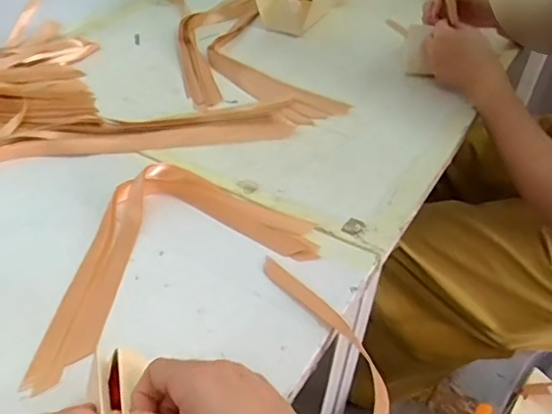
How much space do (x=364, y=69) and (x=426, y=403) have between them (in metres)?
0.812

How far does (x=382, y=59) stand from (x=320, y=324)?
49.2 cm

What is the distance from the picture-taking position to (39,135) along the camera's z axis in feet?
2.268

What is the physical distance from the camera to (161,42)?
2.985 ft

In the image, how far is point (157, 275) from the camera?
549 millimetres

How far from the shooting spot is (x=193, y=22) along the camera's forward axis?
0.956 metres

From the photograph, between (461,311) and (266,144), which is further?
(461,311)

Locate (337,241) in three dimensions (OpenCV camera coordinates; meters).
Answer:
(0.066, 0.038, 0.591)

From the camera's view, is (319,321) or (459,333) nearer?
(319,321)

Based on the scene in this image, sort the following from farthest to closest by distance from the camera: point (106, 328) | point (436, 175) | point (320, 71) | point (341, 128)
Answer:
point (320, 71), point (341, 128), point (436, 175), point (106, 328)

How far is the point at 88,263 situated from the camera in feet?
1.824

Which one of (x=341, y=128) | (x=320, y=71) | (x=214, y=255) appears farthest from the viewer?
(x=320, y=71)

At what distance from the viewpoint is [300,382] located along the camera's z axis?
46.7cm

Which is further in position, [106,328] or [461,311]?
[461,311]

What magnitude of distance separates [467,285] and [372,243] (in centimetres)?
35.8

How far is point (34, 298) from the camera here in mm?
572

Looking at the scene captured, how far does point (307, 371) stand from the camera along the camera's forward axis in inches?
18.89

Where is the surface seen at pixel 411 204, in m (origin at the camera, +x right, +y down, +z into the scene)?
(0.156, -0.003, 0.637)

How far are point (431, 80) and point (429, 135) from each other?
0.405 ft

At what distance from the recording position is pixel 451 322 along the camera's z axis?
3.067ft

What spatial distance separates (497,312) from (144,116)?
61.8 cm

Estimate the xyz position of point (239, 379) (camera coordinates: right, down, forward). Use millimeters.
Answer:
(-25, 117, 362)

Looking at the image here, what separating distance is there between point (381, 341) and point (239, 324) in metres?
0.614
